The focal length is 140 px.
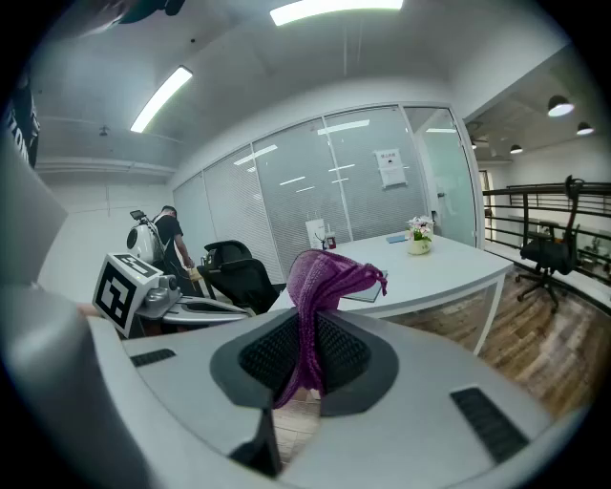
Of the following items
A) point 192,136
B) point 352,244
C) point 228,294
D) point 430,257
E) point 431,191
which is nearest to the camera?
point 430,257

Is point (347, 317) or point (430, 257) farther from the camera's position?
point (430, 257)

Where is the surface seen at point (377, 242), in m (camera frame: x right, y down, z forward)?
(0.580, 0.012, 1.115)

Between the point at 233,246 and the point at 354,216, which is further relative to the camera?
the point at 354,216

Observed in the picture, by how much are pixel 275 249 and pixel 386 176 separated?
1870 millimetres

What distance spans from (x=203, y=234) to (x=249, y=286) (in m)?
2.382

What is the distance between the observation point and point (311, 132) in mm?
1740

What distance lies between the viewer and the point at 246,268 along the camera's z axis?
749 millimetres

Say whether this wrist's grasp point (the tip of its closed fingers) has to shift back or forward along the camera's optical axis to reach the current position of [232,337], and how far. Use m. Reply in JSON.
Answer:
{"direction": "back", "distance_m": 0.049}

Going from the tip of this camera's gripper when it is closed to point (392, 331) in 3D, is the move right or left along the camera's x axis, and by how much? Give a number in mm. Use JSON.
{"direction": "right", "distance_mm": 52}

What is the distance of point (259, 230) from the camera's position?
7.143ft

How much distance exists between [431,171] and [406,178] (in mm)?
545

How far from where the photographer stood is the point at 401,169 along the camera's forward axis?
1.577 meters

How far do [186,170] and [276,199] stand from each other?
89.85 inches

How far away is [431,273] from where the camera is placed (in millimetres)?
457

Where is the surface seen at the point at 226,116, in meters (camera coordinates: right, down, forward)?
(-1.463, -2.277, 1.939)

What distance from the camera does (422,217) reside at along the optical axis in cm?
66.4

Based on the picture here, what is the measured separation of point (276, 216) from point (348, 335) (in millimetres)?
2106

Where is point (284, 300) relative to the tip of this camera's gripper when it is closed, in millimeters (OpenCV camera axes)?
(-85, 197, 467)

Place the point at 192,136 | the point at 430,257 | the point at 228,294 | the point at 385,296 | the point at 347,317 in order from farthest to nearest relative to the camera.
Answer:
1. the point at 192,136
2. the point at 228,294
3. the point at 430,257
4. the point at 385,296
5. the point at 347,317

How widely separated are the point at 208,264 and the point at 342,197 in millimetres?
1663

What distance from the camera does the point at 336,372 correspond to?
0.073m

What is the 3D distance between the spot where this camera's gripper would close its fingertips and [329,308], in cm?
2.5

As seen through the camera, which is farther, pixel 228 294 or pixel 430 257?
pixel 228 294

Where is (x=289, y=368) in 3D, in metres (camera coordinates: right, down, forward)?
(-0.013, 0.094, 0.086)

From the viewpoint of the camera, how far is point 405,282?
0.469 metres

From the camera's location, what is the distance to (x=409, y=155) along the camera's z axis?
1.510 metres
